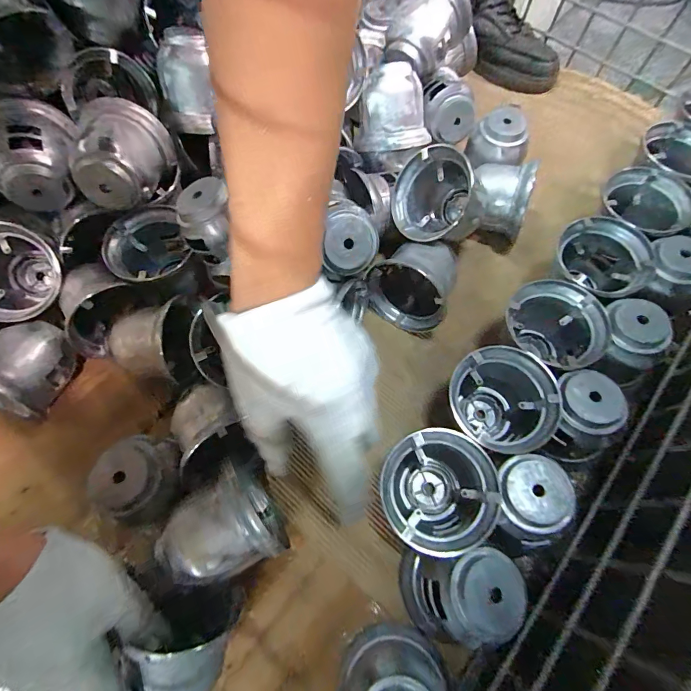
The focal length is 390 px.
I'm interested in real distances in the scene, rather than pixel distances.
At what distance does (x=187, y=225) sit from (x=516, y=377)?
348 millimetres

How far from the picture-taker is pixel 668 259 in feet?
1.270

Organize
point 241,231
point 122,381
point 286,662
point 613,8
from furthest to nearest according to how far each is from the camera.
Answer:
point 613,8 → point 122,381 → point 286,662 → point 241,231

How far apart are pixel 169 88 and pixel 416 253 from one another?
315 millimetres

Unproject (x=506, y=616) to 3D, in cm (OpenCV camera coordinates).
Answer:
(11.6, 19.5, 27.8)

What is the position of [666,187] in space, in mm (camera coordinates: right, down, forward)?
(367, -181, 438)

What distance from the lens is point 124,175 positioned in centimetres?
37.2

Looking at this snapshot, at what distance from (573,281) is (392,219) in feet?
0.640

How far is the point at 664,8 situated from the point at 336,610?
863mm

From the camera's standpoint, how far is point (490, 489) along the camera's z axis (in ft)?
1.017

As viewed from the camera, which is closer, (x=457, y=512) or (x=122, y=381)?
(x=457, y=512)

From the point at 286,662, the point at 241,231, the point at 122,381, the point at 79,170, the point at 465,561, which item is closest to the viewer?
the point at 241,231

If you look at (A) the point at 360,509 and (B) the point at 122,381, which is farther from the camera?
(B) the point at 122,381

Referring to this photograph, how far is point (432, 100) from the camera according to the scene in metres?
0.476

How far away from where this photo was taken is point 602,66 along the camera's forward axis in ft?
2.026

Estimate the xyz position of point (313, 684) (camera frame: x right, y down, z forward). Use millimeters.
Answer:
(-27, 287, 329)

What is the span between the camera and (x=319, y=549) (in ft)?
1.184

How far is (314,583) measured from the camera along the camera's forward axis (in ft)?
1.162

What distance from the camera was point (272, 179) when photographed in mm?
213

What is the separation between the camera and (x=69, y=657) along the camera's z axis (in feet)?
0.737

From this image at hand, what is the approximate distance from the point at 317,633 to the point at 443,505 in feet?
0.520

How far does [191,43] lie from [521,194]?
38.5 centimetres

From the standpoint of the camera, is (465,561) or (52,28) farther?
(52,28)
